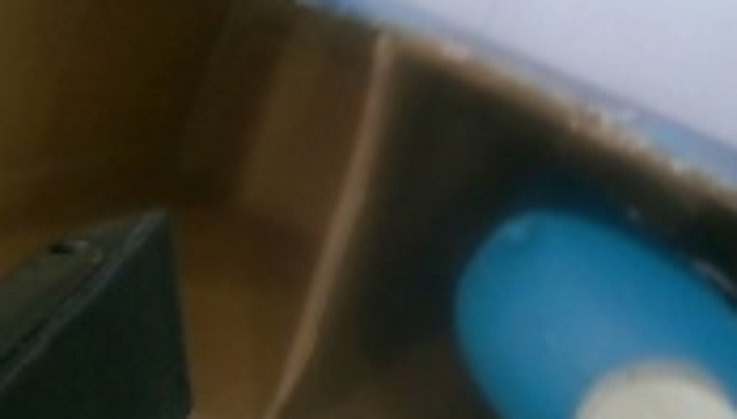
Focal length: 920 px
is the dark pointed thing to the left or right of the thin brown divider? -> to the left of it
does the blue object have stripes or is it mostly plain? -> mostly plain
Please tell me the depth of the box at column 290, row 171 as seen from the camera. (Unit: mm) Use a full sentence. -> The box at column 290, row 171 sits 368 millimetres from the camera.
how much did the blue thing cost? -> can't tell from the photo
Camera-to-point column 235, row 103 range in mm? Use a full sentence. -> As far as I can tell, point column 235, row 103 is 369 millimetres from the camera.
